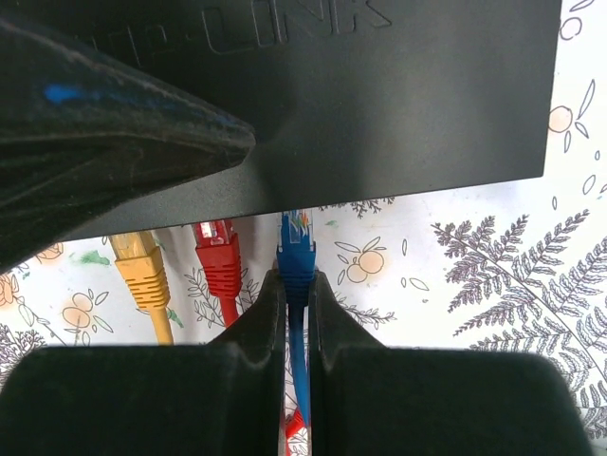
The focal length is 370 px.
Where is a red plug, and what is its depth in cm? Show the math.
Position in the image: (218, 247)
Opposite edges: (206, 275), (240, 271)
Apparent size = √((240 − 206)² + (275 − 271)²) = 34 px
Physical size ≈ 1.2 cm
Distance = focal length × physical size / apparent size = 370 × 1.2 / 34 = 13.1 cm
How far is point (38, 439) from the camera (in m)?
0.030
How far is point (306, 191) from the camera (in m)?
0.107
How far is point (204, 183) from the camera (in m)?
0.107
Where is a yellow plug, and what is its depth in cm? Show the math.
Position in the image: (139, 265)
Opposite edges: (131, 292), (166, 284)
Apparent size = √((166 − 131)² + (292 − 284)²) = 36 px
Physical size ≈ 1.2 cm
Distance = focal length × physical size / apparent size = 370 × 1.2 / 36 = 12.3 cm
